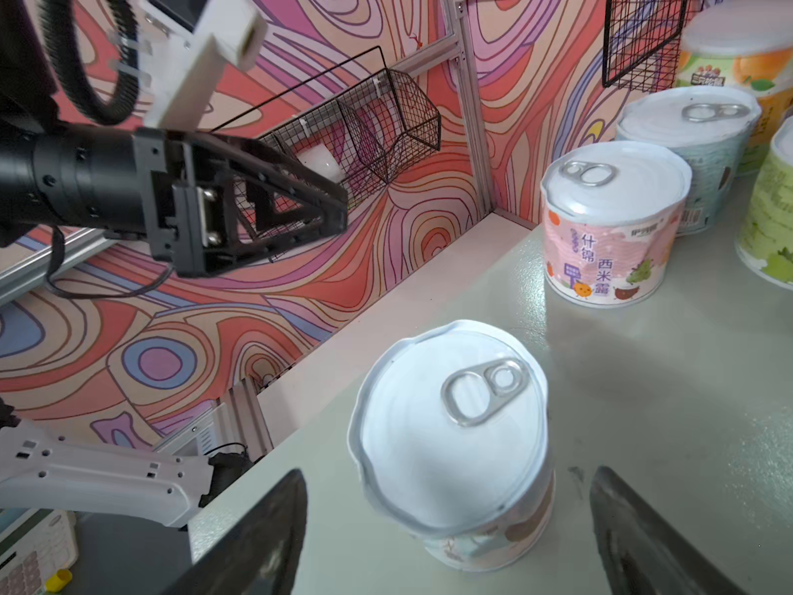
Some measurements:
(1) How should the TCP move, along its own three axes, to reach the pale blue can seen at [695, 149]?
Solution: 5.8 in right, 2.8 in up and 5.6 in forward
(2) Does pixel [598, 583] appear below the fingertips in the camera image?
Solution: Yes
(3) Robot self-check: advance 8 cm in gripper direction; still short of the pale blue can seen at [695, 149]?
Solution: Yes
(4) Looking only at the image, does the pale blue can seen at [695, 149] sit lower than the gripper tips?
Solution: No
